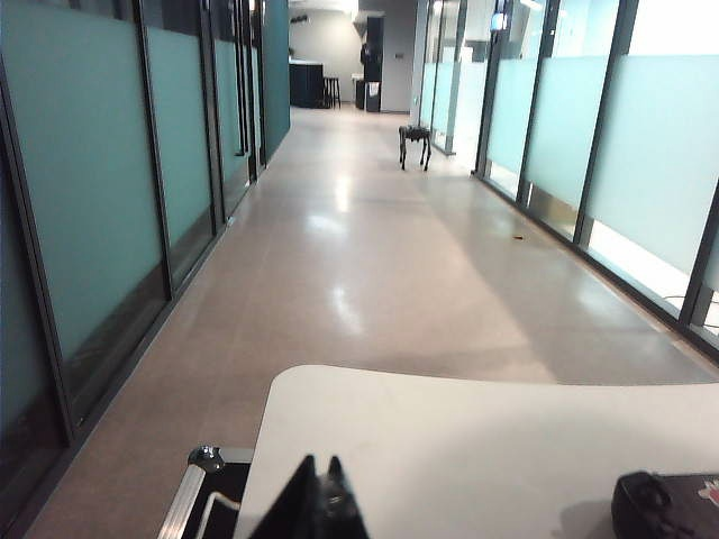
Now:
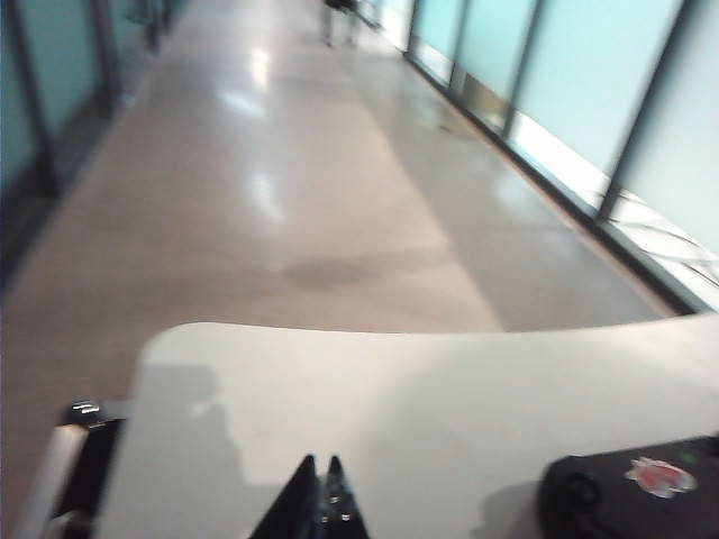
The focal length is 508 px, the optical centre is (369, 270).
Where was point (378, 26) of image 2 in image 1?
[448, 151]
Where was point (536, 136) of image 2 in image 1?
[611, 241]
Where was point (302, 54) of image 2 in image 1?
[382, 178]
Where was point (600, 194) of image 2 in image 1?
[685, 295]
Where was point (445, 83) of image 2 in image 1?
[516, 197]
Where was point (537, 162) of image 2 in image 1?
[615, 266]
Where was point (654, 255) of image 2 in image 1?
out of view
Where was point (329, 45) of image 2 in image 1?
[405, 170]
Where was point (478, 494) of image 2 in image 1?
[557, 505]
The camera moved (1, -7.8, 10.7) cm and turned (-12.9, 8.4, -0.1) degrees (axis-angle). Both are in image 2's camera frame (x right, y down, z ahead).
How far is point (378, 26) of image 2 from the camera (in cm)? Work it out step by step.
In image 1: (448, 151)
Lens distortion: small
With the camera's turn undone = (448, 151) rotated by (12.9, -8.4, 0.1) degrees = (376, 24)
Shift in x = 376 - 378 = -2 px, too small to triangulate
Depth ≈ 571.1 cm
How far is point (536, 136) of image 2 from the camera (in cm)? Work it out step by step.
In image 1: (611, 241)
Lens distortion: small
With the camera's turn undone = (611, 241) rotated by (12.9, -8.4, 0.1) degrees = (532, 128)
Shift in y = 128 - 136 = -8 px, too small to triangulate
Depth ≈ 285.2 cm
